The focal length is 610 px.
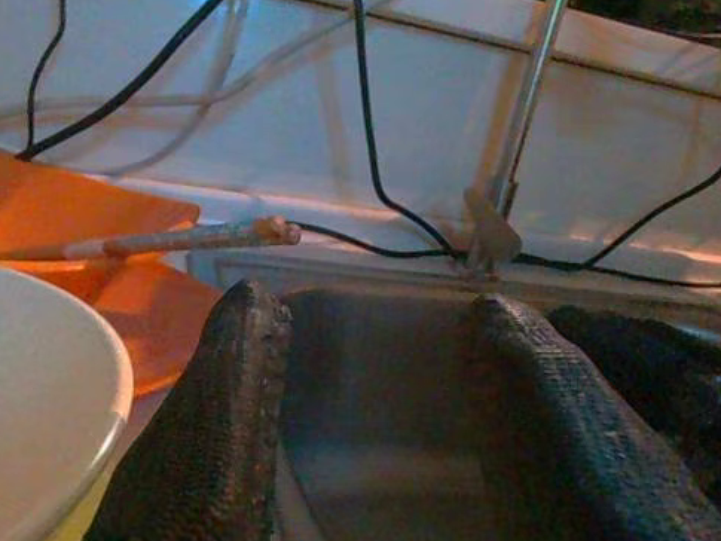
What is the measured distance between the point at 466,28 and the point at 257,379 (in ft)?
1.66

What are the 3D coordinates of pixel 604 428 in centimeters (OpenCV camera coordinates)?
(2.7, 1.7, 6.7)

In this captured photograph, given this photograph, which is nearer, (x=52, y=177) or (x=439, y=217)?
(x=52, y=177)

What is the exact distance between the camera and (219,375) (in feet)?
0.24

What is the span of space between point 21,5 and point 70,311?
1.230ft

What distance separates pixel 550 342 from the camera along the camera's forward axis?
83 mm

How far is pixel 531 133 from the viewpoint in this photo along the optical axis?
1.939 ft

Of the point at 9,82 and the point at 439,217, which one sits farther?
the point at 439,217

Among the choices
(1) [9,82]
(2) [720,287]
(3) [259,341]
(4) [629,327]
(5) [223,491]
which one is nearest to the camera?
(5) [223,491]

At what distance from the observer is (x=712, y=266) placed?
0.71 metres

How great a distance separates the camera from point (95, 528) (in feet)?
0.20

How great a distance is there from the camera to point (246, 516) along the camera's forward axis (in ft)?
0.20

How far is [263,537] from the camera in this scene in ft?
0.20

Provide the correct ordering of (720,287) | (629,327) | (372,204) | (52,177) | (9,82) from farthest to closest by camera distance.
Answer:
(720,287), (372,204), (9,82), (52,177), (629,327)

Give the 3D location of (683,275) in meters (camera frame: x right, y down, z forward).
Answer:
(0.359, 0.006, 0.696)

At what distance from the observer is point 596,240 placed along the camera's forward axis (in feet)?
2.16

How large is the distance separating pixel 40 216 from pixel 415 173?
333mm

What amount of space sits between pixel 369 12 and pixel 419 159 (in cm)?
13.6

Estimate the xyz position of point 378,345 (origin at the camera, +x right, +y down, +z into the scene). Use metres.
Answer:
(0.014, 0.063, 0.502)

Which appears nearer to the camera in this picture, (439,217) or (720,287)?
(439,217)

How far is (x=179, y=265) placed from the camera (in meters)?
0.43

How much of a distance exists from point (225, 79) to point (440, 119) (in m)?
0.20
